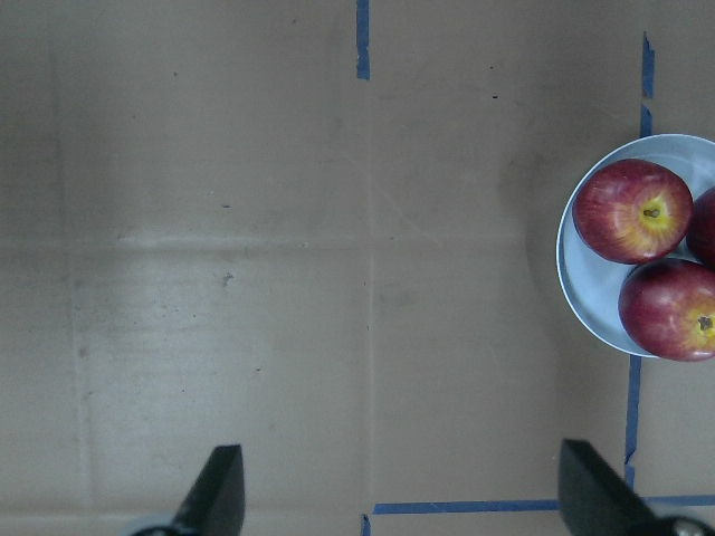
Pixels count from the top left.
The spot at pixel (x=331, y=486) has a depth from the camera of 0.457m.
From where the picture was taken, the spot at pixel (x=459, y=494) is about 0.461m away.
The distance of the spot at pixel (x=287, y=154) from the spot at pixel (x=383, y=364) is about 0.194m.
The photo places the spot at pixel (x=470, y=178) at a depth of 0.429m.
As the crow flies, the spot at pixel (x=659, y=289) to the spot at pixel (x=331, y=486) is 0.314m.
The z-distance from the camera to the spot at pixel (x=659, y=289) is 0.391m.
